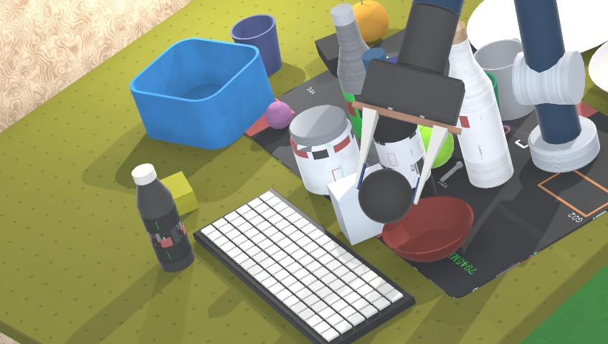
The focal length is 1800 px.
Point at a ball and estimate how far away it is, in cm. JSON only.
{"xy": [278, 115], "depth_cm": 259.2}
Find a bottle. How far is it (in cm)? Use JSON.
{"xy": [162, 221], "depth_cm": 235.2}
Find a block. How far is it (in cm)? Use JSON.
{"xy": [181, 193], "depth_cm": 249.8}
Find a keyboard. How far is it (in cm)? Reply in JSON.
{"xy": [303, 270], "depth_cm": 229.4}
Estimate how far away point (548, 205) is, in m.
2.29
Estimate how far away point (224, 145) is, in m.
2.62
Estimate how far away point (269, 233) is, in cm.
238.1
